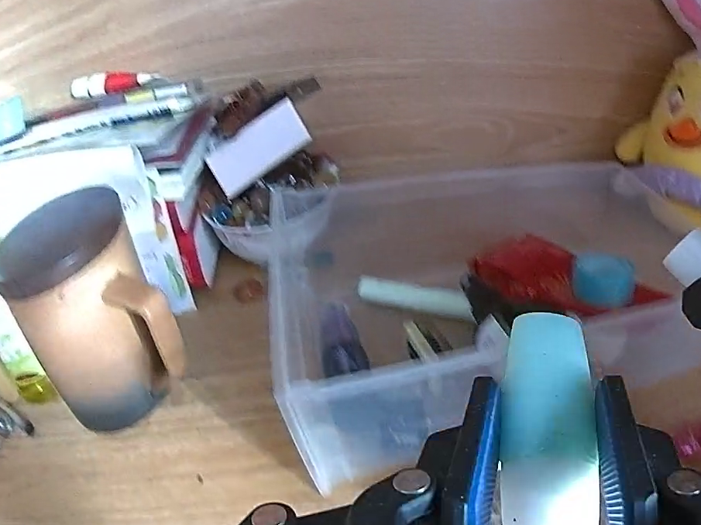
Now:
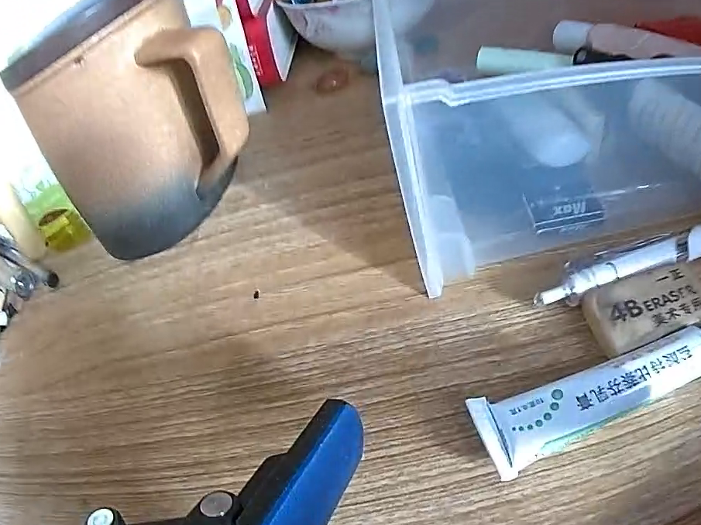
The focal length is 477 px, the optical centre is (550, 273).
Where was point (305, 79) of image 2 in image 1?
[227, 284]
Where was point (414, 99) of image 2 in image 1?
[298, 396]
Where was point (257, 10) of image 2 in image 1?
[187, 226]
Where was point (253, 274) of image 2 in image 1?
[196, 462]
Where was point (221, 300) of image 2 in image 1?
[173, 479]
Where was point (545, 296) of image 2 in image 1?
hidden
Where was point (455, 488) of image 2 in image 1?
out of view
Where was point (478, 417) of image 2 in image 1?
out of view
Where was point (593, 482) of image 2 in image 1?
out of view
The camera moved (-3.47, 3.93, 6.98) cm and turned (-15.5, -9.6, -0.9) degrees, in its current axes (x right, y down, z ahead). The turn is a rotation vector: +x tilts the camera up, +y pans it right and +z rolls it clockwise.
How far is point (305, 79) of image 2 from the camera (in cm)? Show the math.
Match in image 1: (227, 284)
Lens distortion: too large to triangulate
Depth by eye ≈ 24.9 cm
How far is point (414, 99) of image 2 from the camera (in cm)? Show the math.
Match in image 1: (298, 396)
Lens distortion: too large to triangulate
Depth by eye ≈ 10.0 cm
